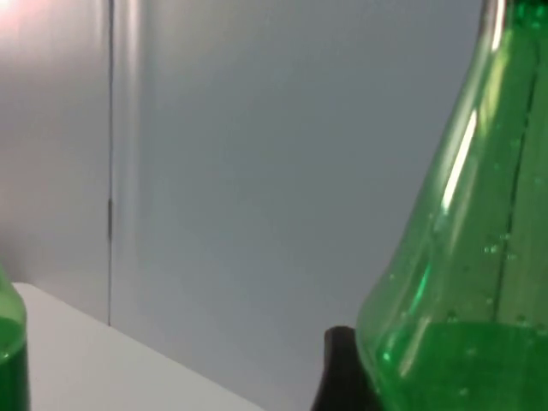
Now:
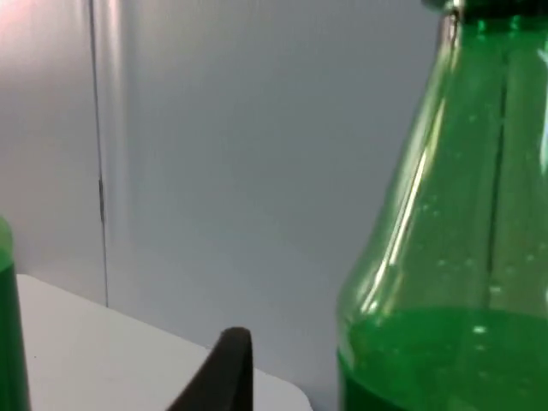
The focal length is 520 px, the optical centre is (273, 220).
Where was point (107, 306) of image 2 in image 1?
[109, 324]
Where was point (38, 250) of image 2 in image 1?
[43, 261]
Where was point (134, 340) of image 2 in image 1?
[135, 363]
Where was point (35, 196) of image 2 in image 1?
[43, 208]
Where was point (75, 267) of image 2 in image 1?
[80, 282]
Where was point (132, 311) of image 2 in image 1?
[134, 331]
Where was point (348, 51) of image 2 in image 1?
[362, 101]
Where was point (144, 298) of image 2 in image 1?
[147, 320]
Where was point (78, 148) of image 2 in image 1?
[88, 166]
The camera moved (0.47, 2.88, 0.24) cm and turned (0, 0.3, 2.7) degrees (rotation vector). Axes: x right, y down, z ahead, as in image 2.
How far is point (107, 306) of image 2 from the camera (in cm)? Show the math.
Match in image 1: (109, 324)
Lens distortion: small
Without the rotation = (109, 324) rotated by (0, -0.3, -2.7) degrees = (111, 332)
Shift in y = 332 - 306 = 26 px
Pixels from centre = 332 - 220 = 112 px
Depth = (focal length * move down - pixels from centre * move ahead) / shift = (520 * 2.88 - 112 * 0.24) / 26 = (1497.6 - 26.88) / 26 = 1470.72 / 26 = 56.6 cm
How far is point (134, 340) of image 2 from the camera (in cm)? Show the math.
Match in image 1: (135, 363)
Lens distortion: small
Without the rotation = (135, 363) rotated by (0, -0.3, -2.7) degrees = (139, 370)
Shift in y = 370 - 340 = 30 px
Pixels from centre = 370 - 220 = 150 px
Depth = (focal length * move down - pixels from centre * move ahead) / shift = (520 * 2.88 - 150 * 0.24) / 30 = (1497.6 - 36) / 30 = 1461.6 / 30 = 48.7 cm
